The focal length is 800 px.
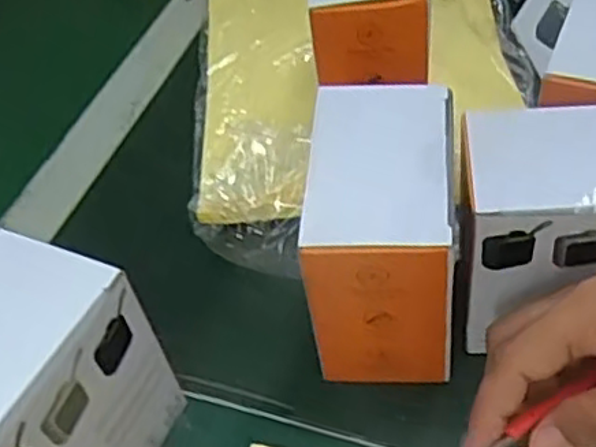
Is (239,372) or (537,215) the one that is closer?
(537,215)

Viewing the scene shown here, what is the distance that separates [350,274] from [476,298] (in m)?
0.07

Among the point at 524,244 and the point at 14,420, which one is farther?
the point at 524,244

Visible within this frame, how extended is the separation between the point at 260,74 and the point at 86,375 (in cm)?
28.3

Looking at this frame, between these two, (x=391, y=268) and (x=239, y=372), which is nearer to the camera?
(x=391, y=268)

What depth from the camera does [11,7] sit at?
2.930 ft

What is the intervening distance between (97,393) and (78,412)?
11 mm

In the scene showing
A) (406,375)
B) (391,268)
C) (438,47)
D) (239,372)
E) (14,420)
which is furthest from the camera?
(438,47)

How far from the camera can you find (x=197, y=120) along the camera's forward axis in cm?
52.2

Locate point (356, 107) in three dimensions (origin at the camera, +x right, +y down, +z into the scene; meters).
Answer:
(0.027, -0.054, 0.368)

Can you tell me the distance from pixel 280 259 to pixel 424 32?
141 millimetres

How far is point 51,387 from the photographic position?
11.86 inches

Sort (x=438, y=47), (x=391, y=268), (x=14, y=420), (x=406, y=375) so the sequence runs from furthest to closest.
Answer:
(x=438, y=47) → (x=406, y=375) → (x=391, y=268) → (x=14, y=420)

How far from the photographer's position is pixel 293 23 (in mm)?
550

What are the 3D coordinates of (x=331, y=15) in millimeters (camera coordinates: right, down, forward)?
(17, -104, 400)

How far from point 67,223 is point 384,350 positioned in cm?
23.0

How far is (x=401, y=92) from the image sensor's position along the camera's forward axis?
0.37 meters

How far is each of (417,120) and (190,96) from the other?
8.61 inches

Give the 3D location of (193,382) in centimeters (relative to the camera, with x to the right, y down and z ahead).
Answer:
(-5.2, 8.0, 40.9)

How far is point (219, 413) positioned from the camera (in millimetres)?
399

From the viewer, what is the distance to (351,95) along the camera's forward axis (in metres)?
0.37

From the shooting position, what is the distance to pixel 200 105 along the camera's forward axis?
530 millimetres

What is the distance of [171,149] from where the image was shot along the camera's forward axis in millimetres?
520
